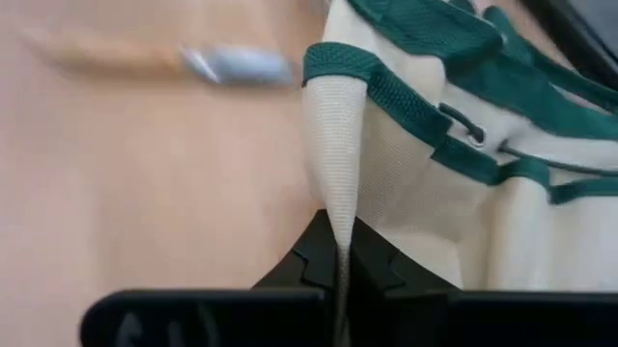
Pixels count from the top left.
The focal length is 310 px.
From where this photo was taken, how far away is the surface at x=183, y=210?
The camera sees the surface at x=183, y=210 at a depth of 18.4 cm.
Can you tell how far the surface at x=542, y=237 is from the camera?
In camera coordinates, the surface at x=542, y=237 has a depth of 20.2 cm.
Camera-to-surface at x=543, y=149 range?
The depth of the surface at x=543, y=149 is 23.4 cm.
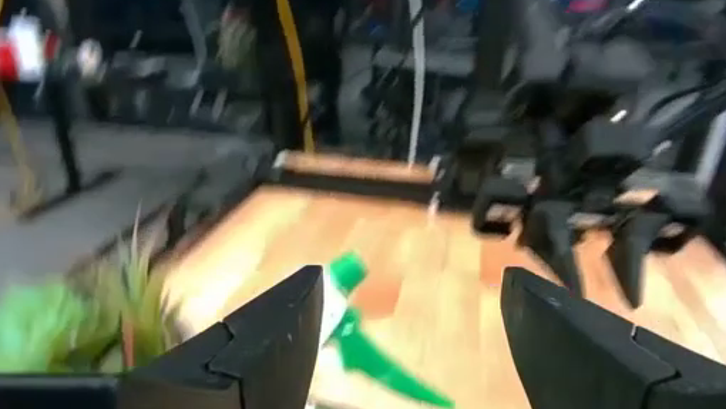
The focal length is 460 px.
From where this photo was taken, how far away is the surface at x=79, y=19?
The camera sees the surface at x=79, y=19 at a depth of 331.6 cm.
Can you tell how far the surface at x=595, y=143 is from the camera?
In camera coordinates, the surface at x=595, y=143 has a depth of 36.5 cm.
Camera-to-surface at x=69, y=167 range?
The depth of the surface at x=69, y=167 is 273.7 cm.
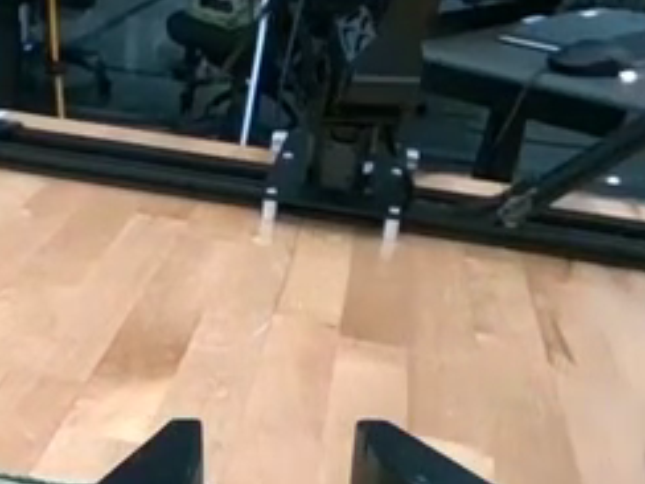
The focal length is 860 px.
From where this photo was taken, how far away is the surface at x=635, y=313?
The camera sees the surface at x=635, y=313 at a depth of 70.7 cm.
Can you tell how far the surface at x=381, y=260 is from the camera?
In camera coordinates, the surface at x=381, y=260 has a depth of 72.7 cm.
Camera-to-surface at x=556, y=3 range?
The depth of the surface at x=556, y=3 is 151.4 cm.
